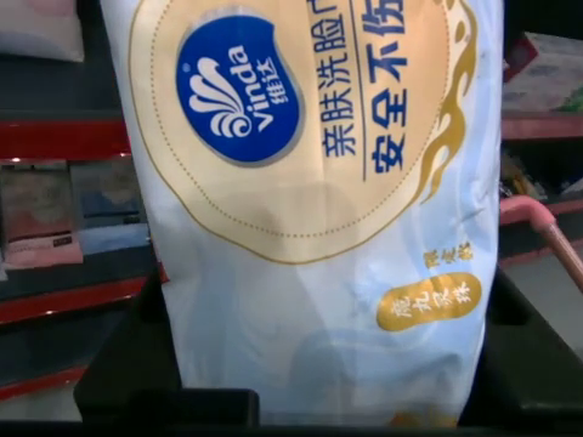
1. Which is farther from the spot the photo was taken from, the point at (x=3, y=296) or the point at (x=28, y=392)? Reply in plain English.
The point at (x=28, y=392).
2. Tell me how far into the scene the point at (x=62, y=384) sits, measured from the camera. Reply in plain English.
It's roughly 1014 millimeters from the lens.
3. Tell me the distance between the point at (x=34, y=408) and the point at (x=141, y=270). Reply in plain English.
roughly 601 millimeters
4. From where this photo was taken, how far away is the point at (x=18, y=346)? Reply in plain English.
962 millimeters, roughly.
